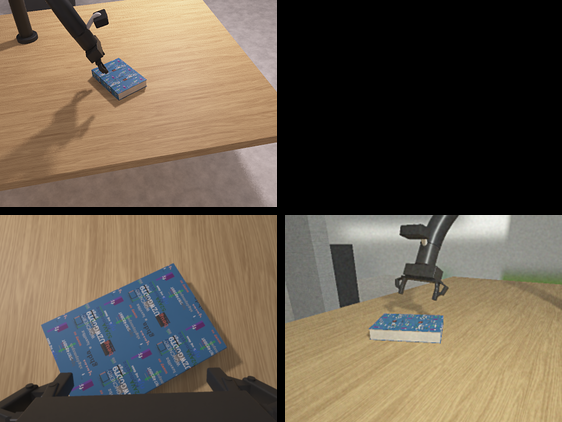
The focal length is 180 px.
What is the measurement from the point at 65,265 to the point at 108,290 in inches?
2.84

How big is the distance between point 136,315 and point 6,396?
0.180 meters

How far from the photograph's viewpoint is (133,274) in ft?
0.838

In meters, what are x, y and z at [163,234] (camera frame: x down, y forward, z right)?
(-0.126, 0.273, 0.038)

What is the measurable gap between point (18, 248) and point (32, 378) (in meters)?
0.186

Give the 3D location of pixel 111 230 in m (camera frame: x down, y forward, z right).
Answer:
(-0.133, 0.273, -0.041)

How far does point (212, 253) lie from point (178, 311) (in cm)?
12.0

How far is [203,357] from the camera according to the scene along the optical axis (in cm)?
20.1

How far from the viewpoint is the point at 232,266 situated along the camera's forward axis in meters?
0.263

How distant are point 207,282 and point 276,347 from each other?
0.122m

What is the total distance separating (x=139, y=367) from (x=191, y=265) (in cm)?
16.4

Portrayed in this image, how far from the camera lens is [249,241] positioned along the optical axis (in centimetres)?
27.4

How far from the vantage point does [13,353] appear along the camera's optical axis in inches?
8.83

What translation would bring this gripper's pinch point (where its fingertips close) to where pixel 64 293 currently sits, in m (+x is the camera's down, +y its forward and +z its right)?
(-0.079, 0.107, -0.102)

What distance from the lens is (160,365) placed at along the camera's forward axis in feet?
0.648

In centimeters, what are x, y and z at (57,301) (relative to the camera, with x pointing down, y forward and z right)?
(-2.2, 24.2, -10.9)

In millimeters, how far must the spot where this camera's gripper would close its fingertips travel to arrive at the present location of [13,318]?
195

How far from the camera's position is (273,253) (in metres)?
0.270

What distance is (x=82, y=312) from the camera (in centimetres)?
21.0

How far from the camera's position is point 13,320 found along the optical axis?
23.4 centimetres
